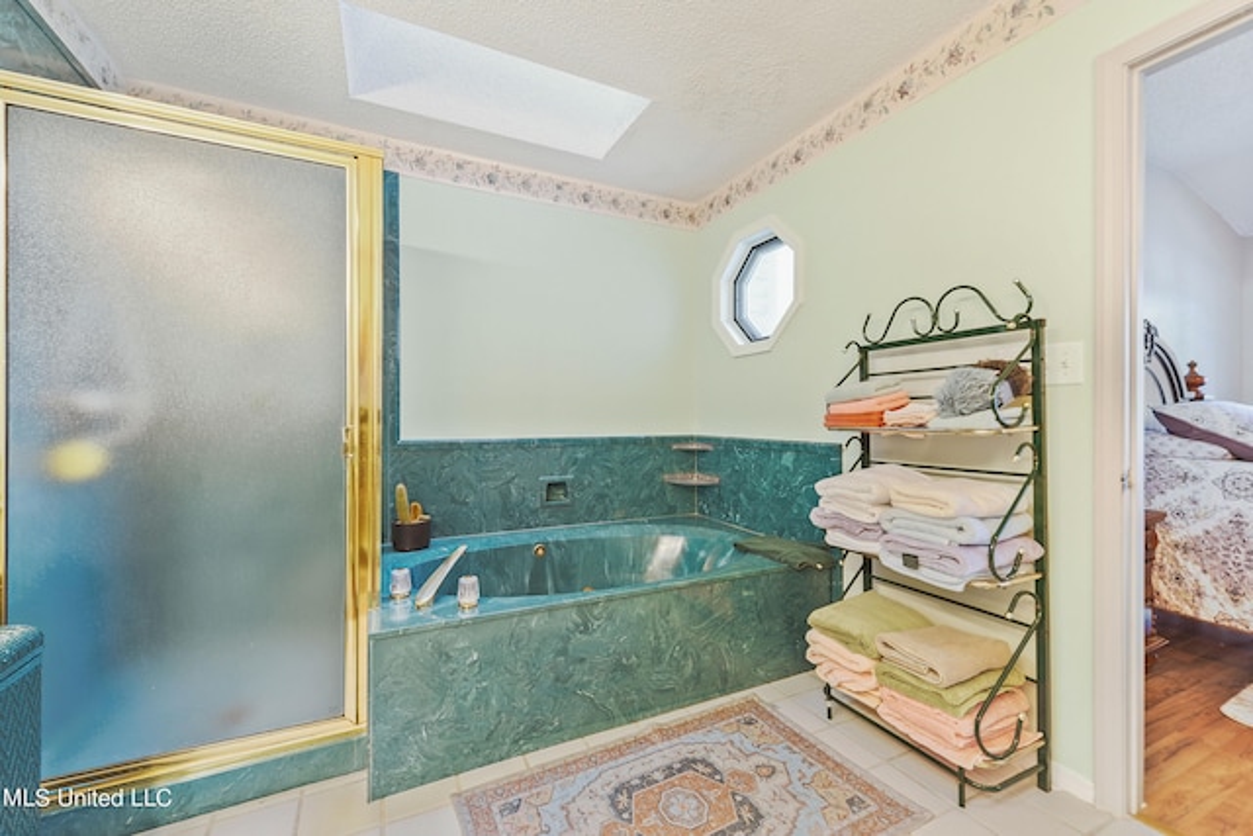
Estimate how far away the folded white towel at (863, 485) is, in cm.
168.5
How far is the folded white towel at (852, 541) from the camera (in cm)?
172.6
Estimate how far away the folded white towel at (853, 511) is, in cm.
170.1
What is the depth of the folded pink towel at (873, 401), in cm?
170.7
